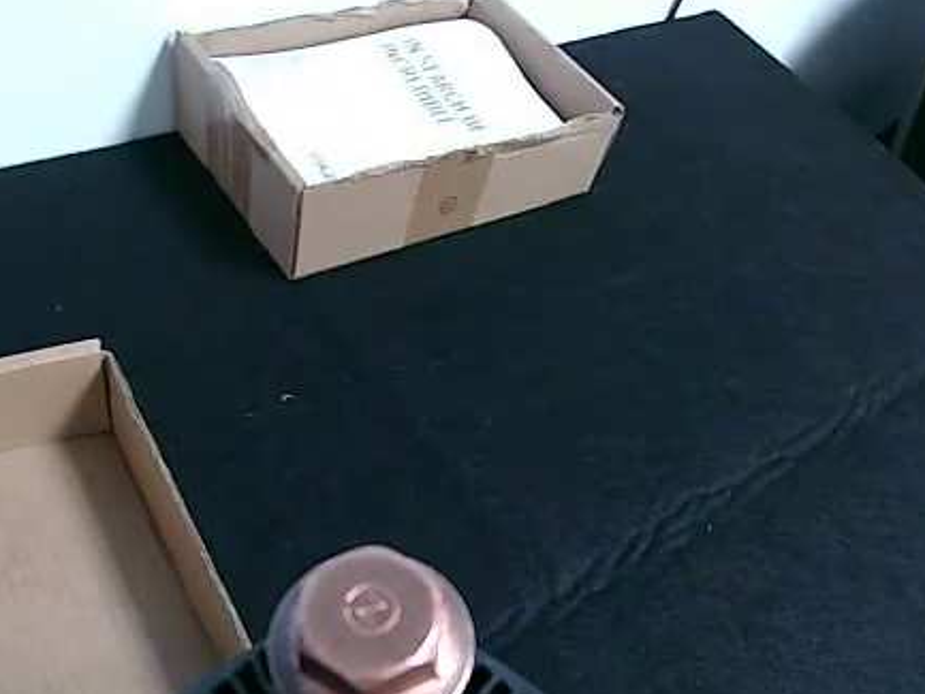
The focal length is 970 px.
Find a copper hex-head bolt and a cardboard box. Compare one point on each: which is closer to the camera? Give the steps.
Copper hex-head bolt: pixel (372, 635), depth ≈ 10.1 cm
Cardboard box: pixel (315, 229), depth ≈ 39.8 cm
Comparison: 10.1 < 39.8
Closer: copper hex-head bolt
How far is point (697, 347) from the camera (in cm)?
45.8
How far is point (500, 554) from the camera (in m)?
0.364
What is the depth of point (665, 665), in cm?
35.5
